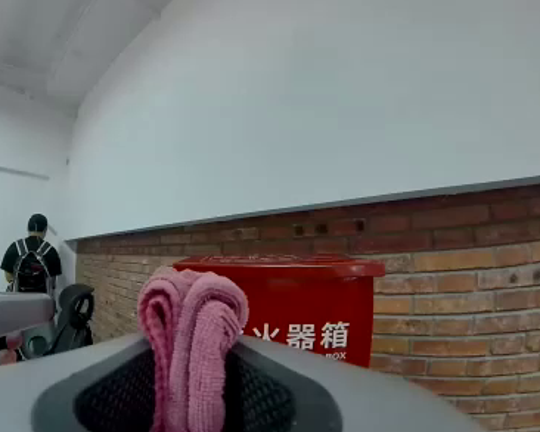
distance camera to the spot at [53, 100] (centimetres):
158.7
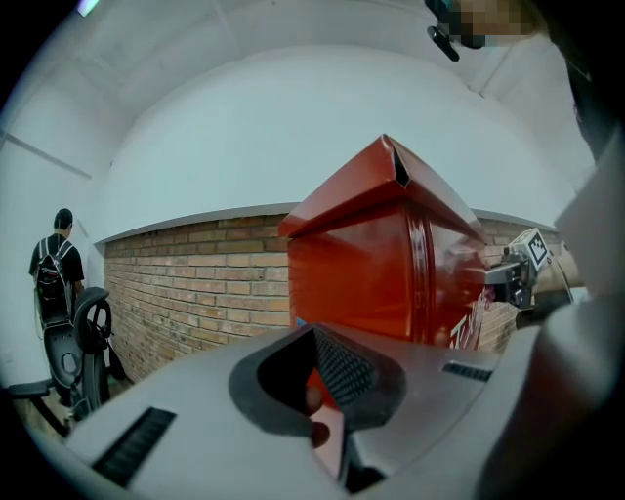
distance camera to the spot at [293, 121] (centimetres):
47.9
